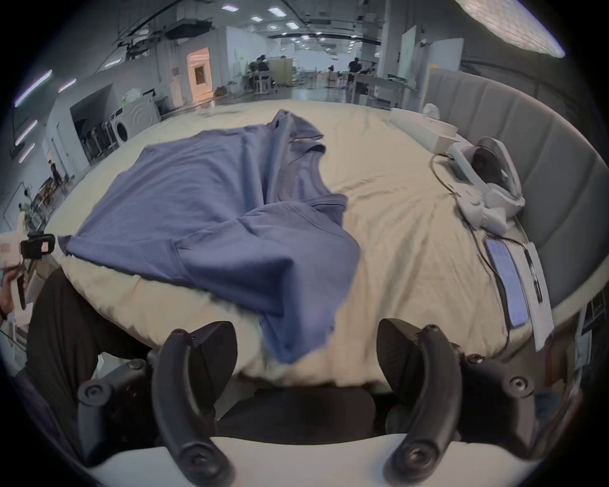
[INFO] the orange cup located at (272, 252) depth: Not visible.
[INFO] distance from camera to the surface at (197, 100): 177.7 inches.
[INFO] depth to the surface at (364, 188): 10.5 inches.
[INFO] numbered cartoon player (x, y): No numbered cartoon player in this image.
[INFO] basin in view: Nope.
